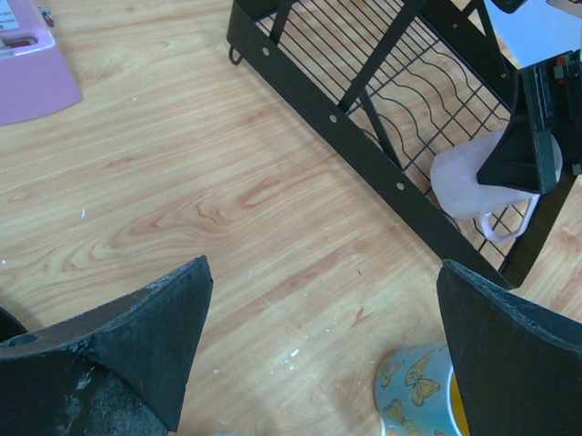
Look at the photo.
Does the butterfly-print mug seen at (x=418, y=403) fall short of being as close to the camera as the handle seen at (x=496, y=238)?
No.

If a fog effect that thickens with distance were added to this image, which of the butterfly-print mug seen at (x=418, y=403) or the handle seen at (x=496, y=238) would look more washed out?
The handle.

